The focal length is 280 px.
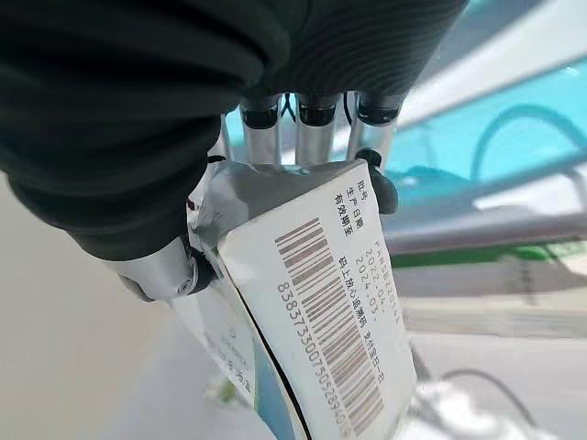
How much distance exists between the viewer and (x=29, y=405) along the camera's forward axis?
1.412 ft

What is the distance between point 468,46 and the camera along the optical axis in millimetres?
125

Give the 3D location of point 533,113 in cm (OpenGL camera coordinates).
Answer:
(11.3, 5.0, -13.0)

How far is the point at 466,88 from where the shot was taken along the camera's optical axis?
5.32 inches

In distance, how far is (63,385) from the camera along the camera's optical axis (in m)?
0.465

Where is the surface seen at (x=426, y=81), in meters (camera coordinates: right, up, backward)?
(0.068, 0.070, -0.140)

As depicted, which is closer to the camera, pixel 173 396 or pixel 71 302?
pixel 173 396

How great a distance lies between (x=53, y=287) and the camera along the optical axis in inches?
18.46

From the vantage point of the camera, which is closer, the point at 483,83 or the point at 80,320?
the point at 483,83

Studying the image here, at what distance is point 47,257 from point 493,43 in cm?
61.0

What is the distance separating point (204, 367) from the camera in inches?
13.41

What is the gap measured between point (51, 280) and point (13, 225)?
103 mm

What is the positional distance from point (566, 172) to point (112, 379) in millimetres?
671

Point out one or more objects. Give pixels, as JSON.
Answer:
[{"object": "white medicine box", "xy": [313, 312]}]

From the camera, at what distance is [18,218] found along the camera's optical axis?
0.444 m

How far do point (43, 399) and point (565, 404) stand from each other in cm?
64.7

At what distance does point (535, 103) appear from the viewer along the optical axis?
12.7 centimetres

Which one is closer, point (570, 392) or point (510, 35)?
point (510, 35)
